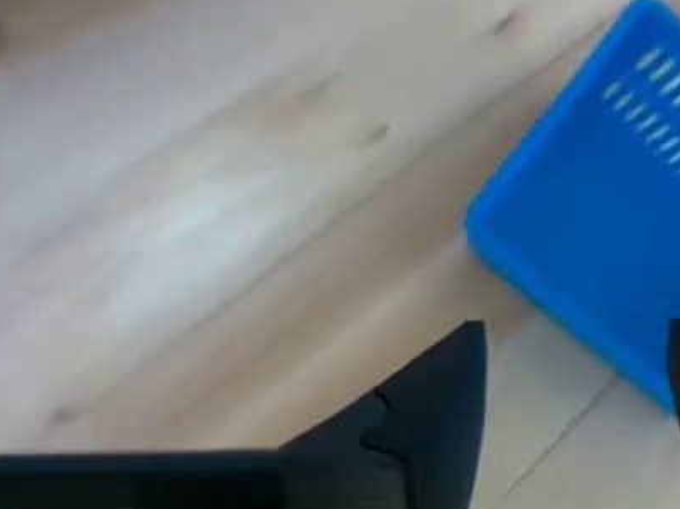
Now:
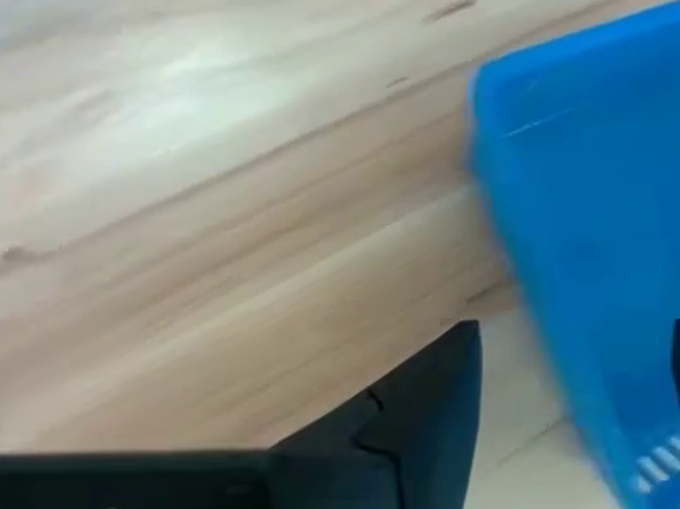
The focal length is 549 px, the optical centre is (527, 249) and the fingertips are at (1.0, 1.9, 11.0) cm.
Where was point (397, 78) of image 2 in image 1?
[346, 198]
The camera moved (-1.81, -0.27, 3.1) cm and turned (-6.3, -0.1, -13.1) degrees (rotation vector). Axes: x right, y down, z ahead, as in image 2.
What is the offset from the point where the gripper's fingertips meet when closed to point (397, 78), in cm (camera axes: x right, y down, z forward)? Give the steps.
Match in image 1: (346, 198)
Lens distortion: small
With the camera's turn undone = (346, 198) rotated by (6.3, 0.1, 13.1) degrees = (367, 96)
Disparity in x = 367 - 397 = -30 px
Pixels from centre = 367 - 527 = -160 px
Depth = (focal length * move right - pixels from centre * move ahead) / disparity = (549 * (-1.81) - (-160) * 3.1) / (-30) = (-993.69 - (-496)) / (-30) = -497.69 / (-30) = 16.6 cm
Right of the camera = (x - centre x) * depth / focal length = (397 - 527) * 16.6 / 549 = -3.9 cm
Down from the camera = (y - centre y) * depth / focal length = (78 - 249) * 16.6 / 549 = -5.2 cm
Offset = (right, down, depth) - fingertips = (-3.9, -5.2, 16.6) - (1.0, 1.9, 11.0) = (-4.9, -7.1, 5.6) cm
If I closed now, would that point be between the fingertips? no
